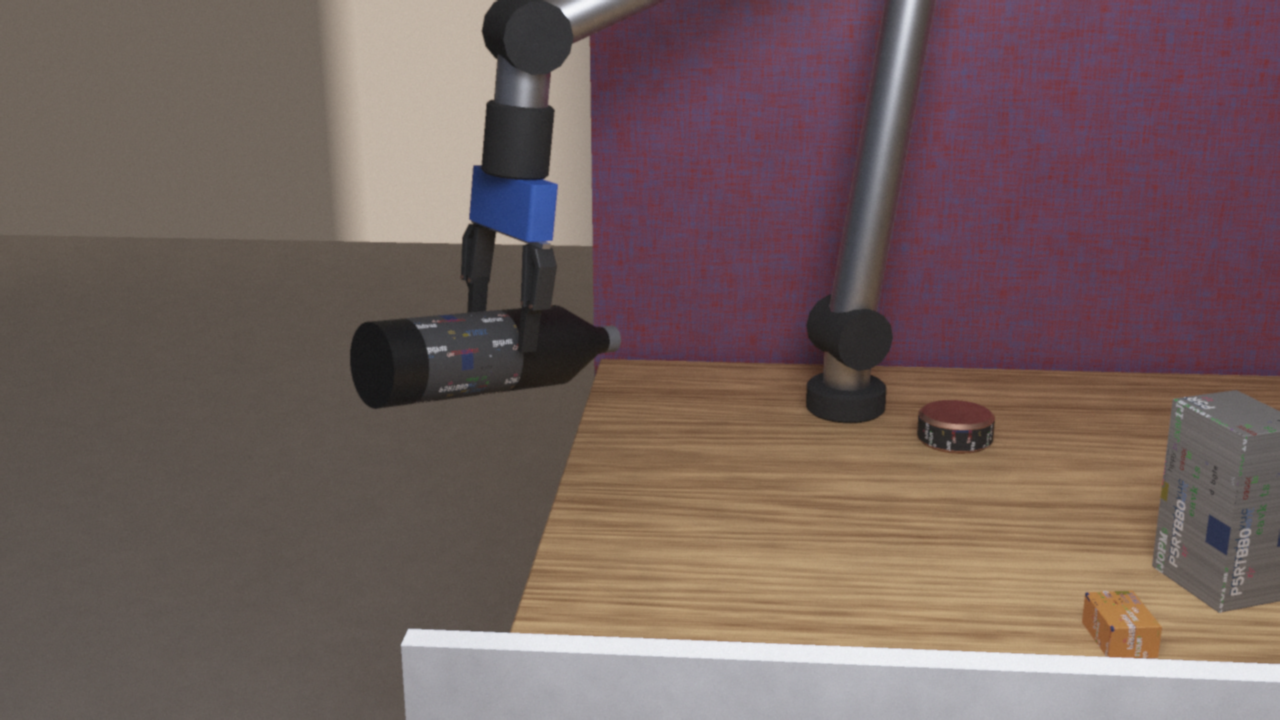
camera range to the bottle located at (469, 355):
1.5m
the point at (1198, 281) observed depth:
1.8m
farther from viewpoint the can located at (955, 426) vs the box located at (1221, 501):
the can
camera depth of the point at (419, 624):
3.1m
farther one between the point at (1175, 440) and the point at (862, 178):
the point at (862, 178)
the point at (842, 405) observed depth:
1.7m
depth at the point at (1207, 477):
1.3m
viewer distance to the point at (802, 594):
1.3m
